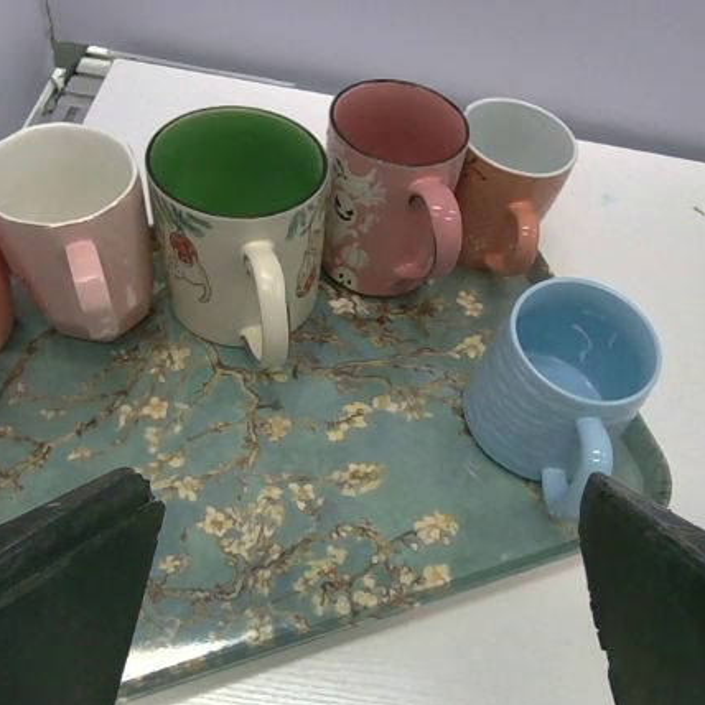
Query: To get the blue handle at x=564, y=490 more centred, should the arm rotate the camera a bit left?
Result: no
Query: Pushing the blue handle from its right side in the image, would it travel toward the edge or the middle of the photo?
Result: the middle
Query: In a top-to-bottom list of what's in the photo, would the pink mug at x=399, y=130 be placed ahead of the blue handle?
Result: yes
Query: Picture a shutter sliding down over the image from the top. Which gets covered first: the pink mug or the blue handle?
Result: the pink mug
